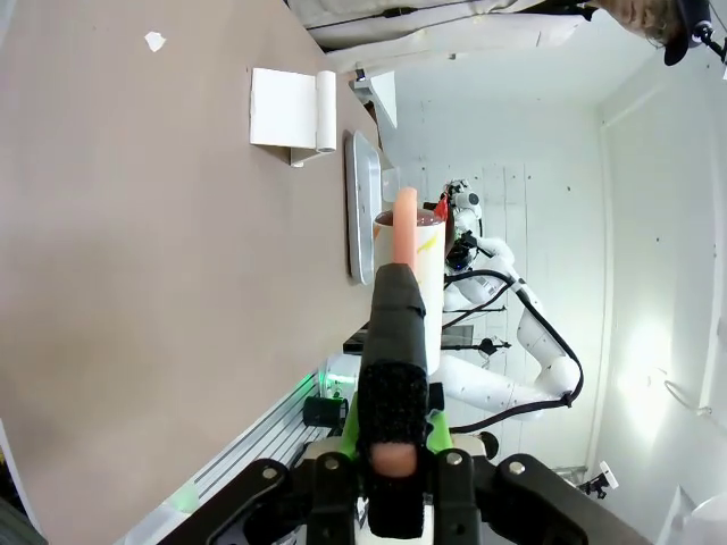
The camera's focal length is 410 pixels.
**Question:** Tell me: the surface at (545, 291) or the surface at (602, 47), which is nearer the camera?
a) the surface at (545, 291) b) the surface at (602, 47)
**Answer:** b

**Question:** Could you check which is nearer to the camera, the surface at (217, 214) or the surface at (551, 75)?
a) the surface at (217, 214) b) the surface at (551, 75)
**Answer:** a

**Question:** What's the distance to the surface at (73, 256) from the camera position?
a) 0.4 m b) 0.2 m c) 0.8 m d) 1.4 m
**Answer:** b

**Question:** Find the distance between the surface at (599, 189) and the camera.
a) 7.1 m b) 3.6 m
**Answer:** b

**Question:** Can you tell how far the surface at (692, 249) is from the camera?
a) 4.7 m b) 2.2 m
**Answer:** b

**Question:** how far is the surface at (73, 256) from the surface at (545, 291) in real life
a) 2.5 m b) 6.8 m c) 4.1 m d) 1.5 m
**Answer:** c

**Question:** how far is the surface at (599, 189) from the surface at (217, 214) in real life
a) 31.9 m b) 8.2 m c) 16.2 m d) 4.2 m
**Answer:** d

